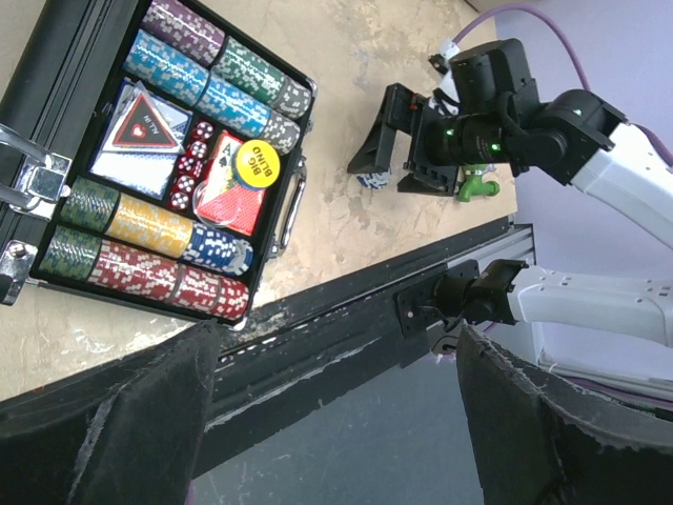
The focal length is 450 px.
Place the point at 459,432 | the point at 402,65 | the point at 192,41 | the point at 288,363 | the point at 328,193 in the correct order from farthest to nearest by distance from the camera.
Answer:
the point at 459,432 → the point at 402,65 → the point at 328,193 → the point at 288,363 → the point at 192,41

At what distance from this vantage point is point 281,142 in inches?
19.42

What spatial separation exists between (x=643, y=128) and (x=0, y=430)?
49.6cm

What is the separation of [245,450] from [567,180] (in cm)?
44.6

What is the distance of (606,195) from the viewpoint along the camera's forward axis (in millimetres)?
407

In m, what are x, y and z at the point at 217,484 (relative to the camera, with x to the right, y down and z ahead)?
(-0.129, 0.251, 0.492)

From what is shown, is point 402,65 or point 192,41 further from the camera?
point 402,65

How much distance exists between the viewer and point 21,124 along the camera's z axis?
18.6 cm

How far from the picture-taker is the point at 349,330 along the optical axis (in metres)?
0.607

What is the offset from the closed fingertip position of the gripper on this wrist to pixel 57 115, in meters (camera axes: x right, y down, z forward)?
(-0.117, -0.083, 0.045)

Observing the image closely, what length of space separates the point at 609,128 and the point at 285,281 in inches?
14.87

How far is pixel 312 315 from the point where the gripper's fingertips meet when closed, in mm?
433

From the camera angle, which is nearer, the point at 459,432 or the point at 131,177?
the point at 131,177

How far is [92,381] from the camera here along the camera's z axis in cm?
9.5

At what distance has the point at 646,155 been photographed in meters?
0.385

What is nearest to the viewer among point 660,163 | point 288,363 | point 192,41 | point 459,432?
point 660,163

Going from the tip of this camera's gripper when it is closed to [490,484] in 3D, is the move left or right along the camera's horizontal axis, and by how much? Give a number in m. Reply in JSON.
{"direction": "right", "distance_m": 0.036}

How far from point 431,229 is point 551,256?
315 mm

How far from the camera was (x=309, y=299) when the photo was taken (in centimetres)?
57.3

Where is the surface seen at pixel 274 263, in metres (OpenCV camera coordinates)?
(-0.072, 0.013, 0.541)

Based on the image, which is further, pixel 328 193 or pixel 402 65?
pixel 402 65

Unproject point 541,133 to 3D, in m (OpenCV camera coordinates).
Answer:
(0.190, -0.111, 0.409)

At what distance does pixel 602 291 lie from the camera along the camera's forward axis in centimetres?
49.3

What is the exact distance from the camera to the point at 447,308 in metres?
0.674

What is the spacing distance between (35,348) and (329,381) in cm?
32.1

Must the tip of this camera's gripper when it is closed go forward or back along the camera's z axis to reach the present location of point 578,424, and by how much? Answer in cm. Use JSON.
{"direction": "back", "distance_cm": 8.0}

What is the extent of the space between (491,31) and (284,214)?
1.824 feet
